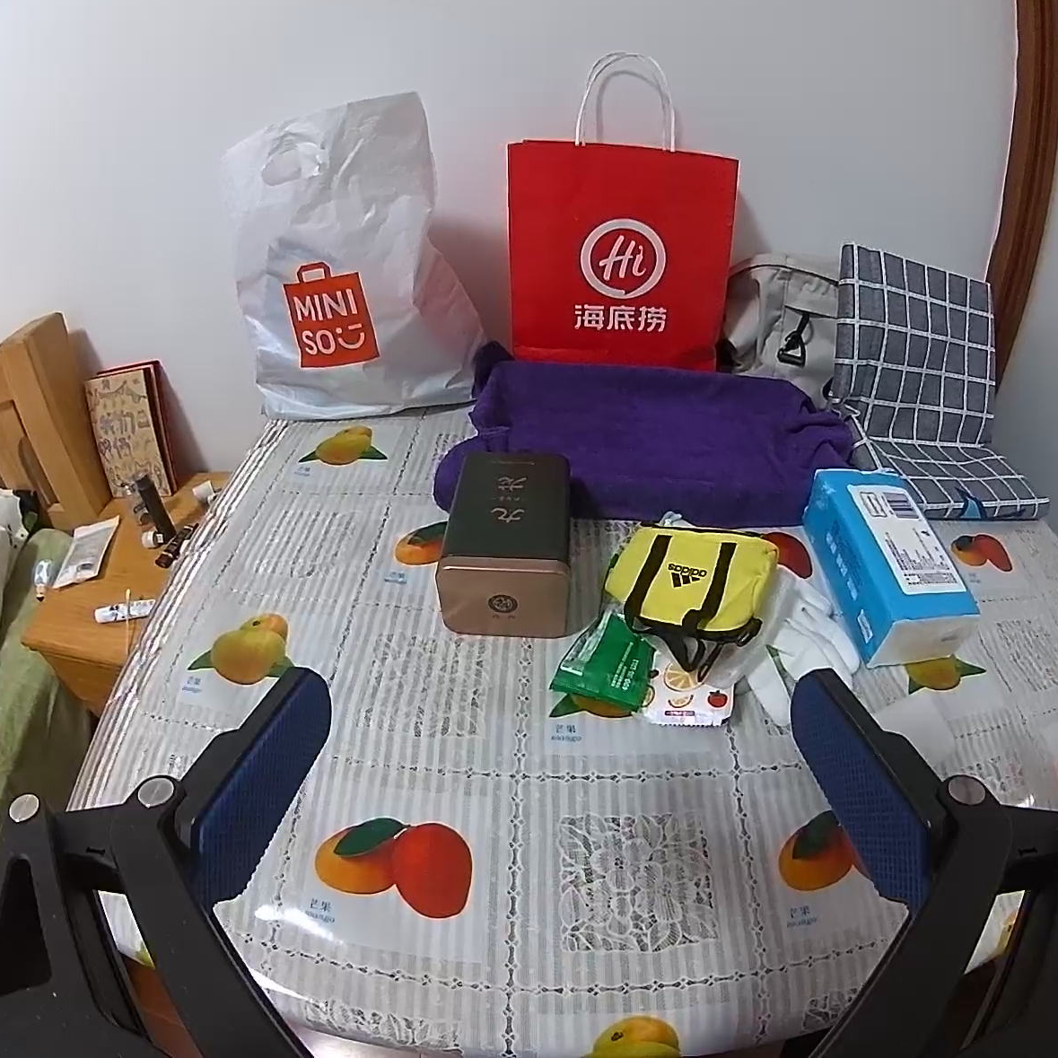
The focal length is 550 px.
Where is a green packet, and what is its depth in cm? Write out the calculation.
Pixel: (608, 662)
Edge pixels: (572, 647), (649, 667)
Span in the image = √((649 − 572)² + (667 − 647)²) = 80 px
True span ≈ 5.1 cm
Distance = focal length × true span / span in the image = 550 × 5.1 / 80 = 35.1 cm
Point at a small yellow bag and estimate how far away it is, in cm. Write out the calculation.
Pixel: (688, 586)
Edge pixels: (657, 636), (731, 532)
Span in the image = √((731 − 657)² + (636 − 532)²) = 128 px
True span ≈ 8.0 cm
Distance = focal length × true span / span in the image = 550 × 8.0 / 128 = 34.4 cm
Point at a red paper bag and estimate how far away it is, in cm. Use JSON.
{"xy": [618, 237], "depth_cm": 49.8}
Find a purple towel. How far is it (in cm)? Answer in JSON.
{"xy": [713, 448], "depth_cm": 53.0}
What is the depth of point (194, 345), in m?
0.659
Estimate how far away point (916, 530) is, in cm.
36.4
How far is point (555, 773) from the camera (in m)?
0.284
